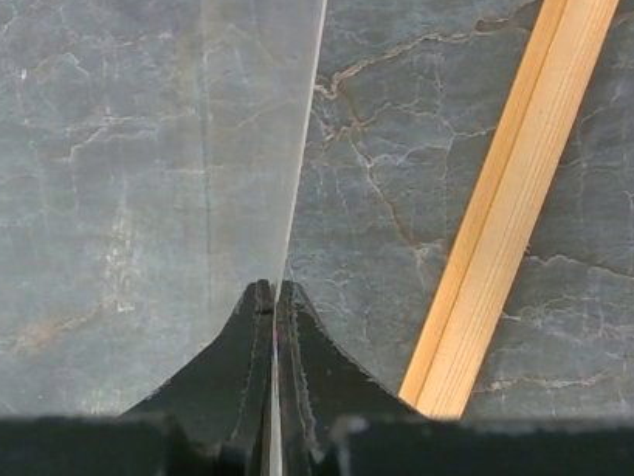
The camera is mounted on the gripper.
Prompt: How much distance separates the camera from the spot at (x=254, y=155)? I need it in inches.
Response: 9.7

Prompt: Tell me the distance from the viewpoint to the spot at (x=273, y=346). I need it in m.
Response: 0.105

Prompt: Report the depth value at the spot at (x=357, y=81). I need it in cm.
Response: 24.0

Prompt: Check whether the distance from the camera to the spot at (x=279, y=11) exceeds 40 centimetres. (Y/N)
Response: N

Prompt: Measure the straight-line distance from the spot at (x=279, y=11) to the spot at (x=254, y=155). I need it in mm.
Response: 53

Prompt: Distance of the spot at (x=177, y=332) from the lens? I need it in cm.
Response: 25.8

